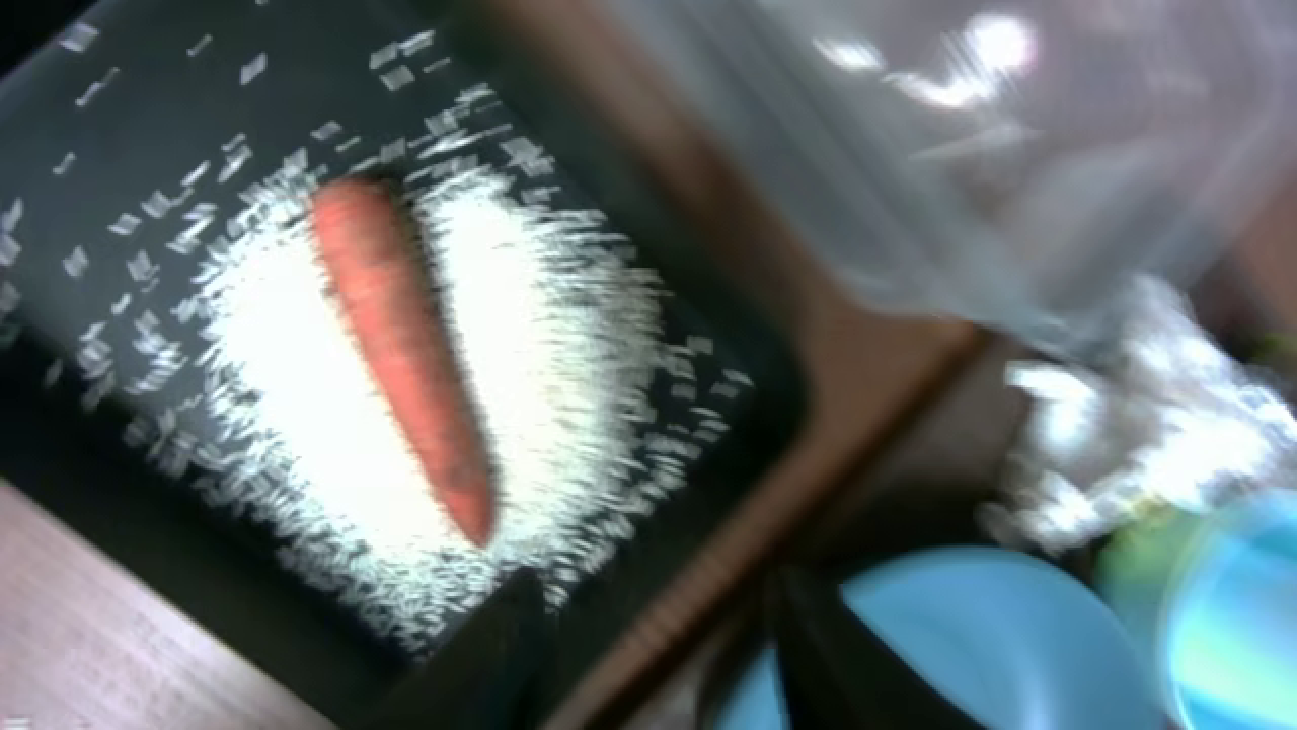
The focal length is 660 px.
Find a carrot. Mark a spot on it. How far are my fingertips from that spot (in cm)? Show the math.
Where the fingertips would meet: pixel (647, 600), depth ≈ 9.5 cm
Carrot: pixel (361, 234), depth ≈ 20.3 cm
Ahead = object depth − fingertip depth = 20.3 − 9.5 = 10.8 cm
Right of the fingertips ≈ -8.9 cm
Down from the fingertips ≈ -7.5 cm
Straight-line distance = √(ahead² + right² + down²) = √(10.8² + (-8.9)² + (-7.5)²) = 15.9 cm
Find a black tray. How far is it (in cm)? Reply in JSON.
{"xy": [195, 550], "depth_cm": 20.7}
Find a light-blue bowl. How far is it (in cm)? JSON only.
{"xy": [987, 619], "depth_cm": 28.7}
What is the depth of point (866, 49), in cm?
26.8
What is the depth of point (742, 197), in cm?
25.9
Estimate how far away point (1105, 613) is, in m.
0.263
